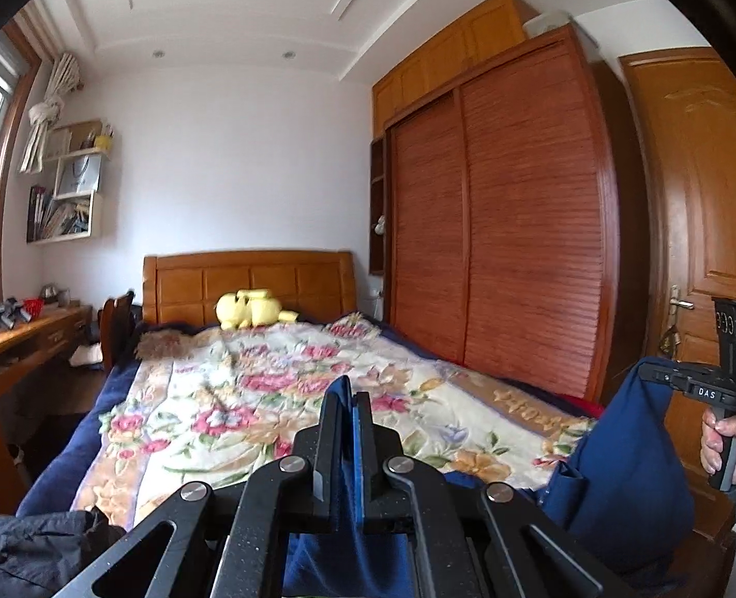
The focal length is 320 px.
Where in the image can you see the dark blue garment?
(614, 492)

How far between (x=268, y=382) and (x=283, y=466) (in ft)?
3.75

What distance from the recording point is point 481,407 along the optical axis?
0.87m

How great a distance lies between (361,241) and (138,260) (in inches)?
62.89

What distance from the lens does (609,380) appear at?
0.81 meters

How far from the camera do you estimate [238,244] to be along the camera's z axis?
6.442 feet

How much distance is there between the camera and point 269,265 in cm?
201.1

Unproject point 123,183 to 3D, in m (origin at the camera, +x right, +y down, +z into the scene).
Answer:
(-1.574, -0.803, 1.529)

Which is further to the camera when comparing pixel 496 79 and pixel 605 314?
pixel 496 79

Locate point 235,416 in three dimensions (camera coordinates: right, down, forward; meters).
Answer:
(-0.386, 0.341, 0.829)

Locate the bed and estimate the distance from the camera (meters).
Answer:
(96, 425), 0.614 meters

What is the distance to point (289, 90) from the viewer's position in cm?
199.3

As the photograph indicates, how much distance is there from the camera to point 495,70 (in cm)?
106.9

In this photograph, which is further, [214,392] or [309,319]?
[309,319]

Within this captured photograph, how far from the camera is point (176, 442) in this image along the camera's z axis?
2.128 ft

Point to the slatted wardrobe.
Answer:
(511, 224)

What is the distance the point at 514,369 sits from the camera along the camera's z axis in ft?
3.75

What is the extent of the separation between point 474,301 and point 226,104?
6.781ft

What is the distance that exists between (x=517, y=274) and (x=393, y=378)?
624mm

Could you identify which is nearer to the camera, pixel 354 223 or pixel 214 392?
pixel 214 392
